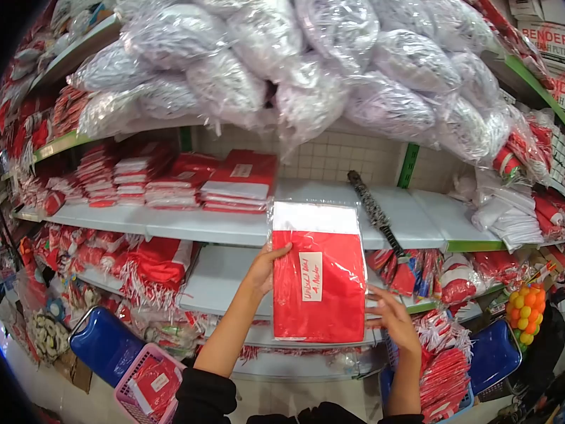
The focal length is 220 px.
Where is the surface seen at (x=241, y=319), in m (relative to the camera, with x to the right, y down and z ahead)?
(-0.078, 0.192, 0.355)

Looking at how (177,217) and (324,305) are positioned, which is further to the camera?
(177,217)

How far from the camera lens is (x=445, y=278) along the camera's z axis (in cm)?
69.8

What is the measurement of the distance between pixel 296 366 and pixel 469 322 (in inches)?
45.30

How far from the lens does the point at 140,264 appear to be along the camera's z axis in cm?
68.4

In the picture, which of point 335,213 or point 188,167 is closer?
point 335,213

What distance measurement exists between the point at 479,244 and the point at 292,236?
673 millimetres

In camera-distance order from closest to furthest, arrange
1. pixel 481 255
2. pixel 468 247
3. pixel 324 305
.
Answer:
pixel 324 305 → pixel 468 247 → pixel 481 255

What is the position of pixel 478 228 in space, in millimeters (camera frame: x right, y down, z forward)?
(709, 61, 548)

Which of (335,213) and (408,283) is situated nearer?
(335,213)

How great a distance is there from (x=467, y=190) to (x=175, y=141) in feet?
4.119

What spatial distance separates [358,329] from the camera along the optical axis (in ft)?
1.207

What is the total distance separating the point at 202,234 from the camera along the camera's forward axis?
52.3 cm

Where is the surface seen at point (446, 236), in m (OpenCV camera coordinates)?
(0.502, 0.075, 0.528)

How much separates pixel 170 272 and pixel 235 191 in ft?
1.372

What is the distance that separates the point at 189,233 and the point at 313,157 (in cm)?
51.9

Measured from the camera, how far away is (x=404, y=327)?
29.1cm

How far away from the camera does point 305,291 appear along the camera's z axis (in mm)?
404

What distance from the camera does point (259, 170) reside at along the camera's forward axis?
66.0 centimetres

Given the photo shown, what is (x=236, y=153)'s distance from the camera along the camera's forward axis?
0.786 metres

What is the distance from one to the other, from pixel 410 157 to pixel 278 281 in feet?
2.228

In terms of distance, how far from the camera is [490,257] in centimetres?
66.8

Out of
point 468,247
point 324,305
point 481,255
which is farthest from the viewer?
point 481,255
